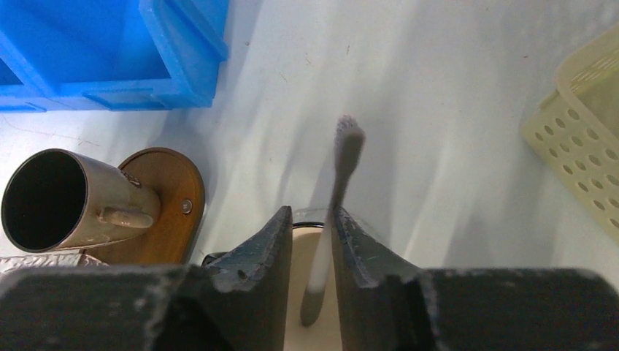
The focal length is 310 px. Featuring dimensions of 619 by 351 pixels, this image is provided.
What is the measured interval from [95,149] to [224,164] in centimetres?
15.4

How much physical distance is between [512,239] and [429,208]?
0.063 metres

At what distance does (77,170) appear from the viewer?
218mm

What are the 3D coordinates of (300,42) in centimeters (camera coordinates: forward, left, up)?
(30.4, 1.1, 13.0)

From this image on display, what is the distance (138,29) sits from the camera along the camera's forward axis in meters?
0.356

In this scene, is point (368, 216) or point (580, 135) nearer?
point (580, 135)

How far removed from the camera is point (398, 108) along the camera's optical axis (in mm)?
270

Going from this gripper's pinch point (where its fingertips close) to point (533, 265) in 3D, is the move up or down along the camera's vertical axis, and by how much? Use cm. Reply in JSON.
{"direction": "down", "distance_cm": 4.7}

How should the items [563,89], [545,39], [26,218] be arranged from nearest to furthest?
1. [563,89]
2. [26,218]
3. [545,39]

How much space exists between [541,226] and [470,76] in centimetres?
13.0

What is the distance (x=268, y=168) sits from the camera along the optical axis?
286mm

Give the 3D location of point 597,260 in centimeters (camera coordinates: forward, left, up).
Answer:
(21.8, -20.0, -5.9)

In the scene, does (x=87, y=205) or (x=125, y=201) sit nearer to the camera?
(x=87, y=205)

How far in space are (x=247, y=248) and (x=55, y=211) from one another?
210mm

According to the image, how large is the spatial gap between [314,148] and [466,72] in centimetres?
14.3

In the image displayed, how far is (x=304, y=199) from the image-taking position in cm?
27.3

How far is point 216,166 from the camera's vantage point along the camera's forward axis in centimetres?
29.8

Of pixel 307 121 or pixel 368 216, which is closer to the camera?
pixel 368 216

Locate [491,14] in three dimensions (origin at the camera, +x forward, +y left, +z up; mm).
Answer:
(268, -155, 140)

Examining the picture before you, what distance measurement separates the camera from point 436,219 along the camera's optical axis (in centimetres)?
24.7

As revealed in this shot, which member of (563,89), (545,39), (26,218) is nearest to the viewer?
(563,89)

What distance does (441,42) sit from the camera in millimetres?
273

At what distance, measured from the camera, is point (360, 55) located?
0.287 m

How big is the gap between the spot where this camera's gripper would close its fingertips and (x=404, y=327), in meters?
0.110

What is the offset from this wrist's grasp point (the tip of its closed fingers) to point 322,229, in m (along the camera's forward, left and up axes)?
(0.020, -0.006, -0.011)

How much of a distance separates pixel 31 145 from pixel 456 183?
44.8 cm

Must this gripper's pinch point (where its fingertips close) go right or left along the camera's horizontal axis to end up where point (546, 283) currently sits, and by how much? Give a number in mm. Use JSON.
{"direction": "right", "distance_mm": 25}
